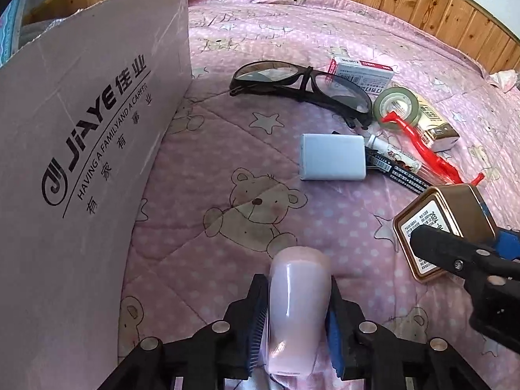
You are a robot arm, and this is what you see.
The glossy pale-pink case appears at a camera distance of 85 mm.
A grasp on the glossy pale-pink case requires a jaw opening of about 23 mm.
